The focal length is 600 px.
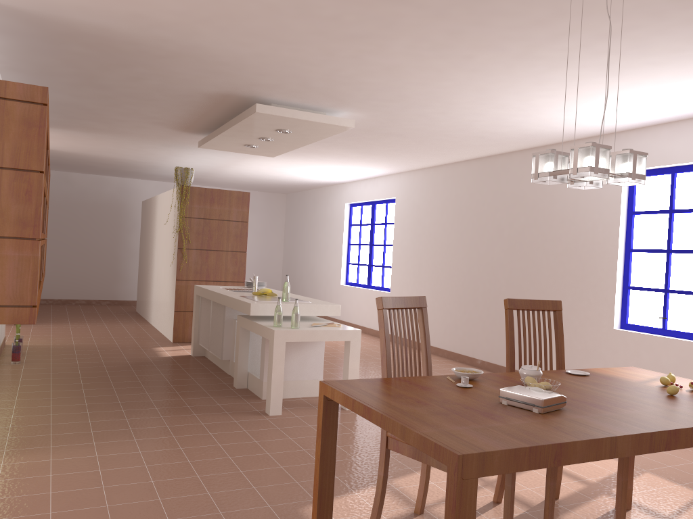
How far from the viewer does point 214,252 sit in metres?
7.79

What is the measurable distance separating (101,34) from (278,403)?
2.79 m

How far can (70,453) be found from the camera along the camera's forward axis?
3468 millimetres

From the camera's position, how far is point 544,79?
4042mm

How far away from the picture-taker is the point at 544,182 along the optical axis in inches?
97.6

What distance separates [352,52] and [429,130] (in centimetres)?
227

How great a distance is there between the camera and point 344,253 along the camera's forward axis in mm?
10538

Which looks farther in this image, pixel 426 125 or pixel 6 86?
pixel 426 125

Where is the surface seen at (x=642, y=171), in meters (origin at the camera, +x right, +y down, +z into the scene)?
(1.14, -0.34, 2.30)

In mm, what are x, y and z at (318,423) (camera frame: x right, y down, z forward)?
(-110, 643, 2350)

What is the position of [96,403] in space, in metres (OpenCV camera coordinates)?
(-1.91, 1.10, 4.58)

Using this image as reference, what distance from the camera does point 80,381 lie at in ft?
17.2

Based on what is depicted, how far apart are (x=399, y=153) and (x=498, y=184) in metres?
1.22

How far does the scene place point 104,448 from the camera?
3.59m

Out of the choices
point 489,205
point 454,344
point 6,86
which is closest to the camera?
point 6,86

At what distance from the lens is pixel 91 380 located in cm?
533

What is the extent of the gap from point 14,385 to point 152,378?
1.12 meters

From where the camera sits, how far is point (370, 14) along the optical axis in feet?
10.2

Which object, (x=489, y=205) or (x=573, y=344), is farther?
(x=489, y=205)

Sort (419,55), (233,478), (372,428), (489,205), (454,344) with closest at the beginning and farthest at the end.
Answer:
(233,478)
(419,55)
(372,428)
(489,205)
(454,344)

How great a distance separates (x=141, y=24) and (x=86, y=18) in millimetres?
304

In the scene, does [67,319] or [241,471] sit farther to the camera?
[67,319]

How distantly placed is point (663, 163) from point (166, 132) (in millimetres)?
5022
